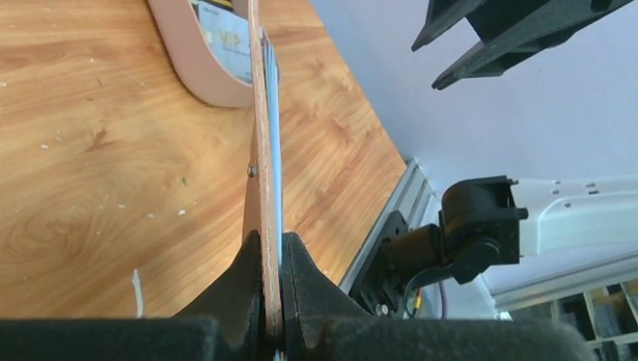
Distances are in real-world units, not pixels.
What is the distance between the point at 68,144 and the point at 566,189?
415 mm

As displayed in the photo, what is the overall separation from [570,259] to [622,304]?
446.5 centimetres

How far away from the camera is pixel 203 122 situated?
1.189 ft

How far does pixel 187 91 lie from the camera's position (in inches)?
14.17

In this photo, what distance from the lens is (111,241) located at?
9.74 inches

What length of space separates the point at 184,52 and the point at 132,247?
0.542 ft

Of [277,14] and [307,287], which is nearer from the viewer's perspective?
[307,287]

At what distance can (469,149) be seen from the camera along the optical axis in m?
0.77

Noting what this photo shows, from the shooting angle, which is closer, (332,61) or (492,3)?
(492,3)

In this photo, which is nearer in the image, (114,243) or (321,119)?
(114,243)

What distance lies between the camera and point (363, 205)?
54.6 centimetres

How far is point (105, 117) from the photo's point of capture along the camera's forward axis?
0.917 feet

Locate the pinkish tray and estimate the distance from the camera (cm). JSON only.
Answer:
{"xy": [162, 11], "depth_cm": 35.0}

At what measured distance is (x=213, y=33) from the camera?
1.166 feet

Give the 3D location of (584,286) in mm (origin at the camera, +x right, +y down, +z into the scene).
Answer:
(425, 171, 754)

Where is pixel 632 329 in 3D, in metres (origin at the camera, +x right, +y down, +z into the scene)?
(2.789, 1.332, 4.223)

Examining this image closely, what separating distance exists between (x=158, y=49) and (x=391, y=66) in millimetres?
481

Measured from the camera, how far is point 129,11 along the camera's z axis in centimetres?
34.2
